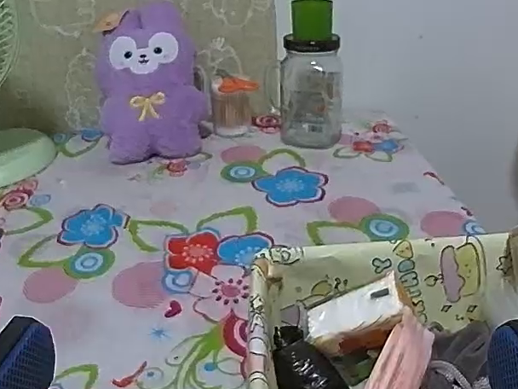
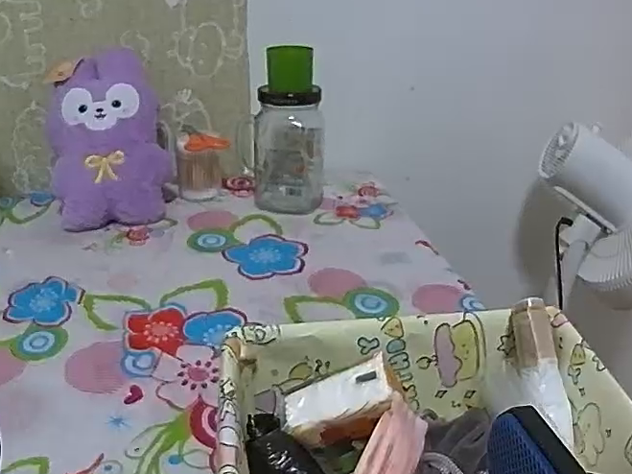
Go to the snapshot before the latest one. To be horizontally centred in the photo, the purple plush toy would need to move right.
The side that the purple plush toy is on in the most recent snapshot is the left.
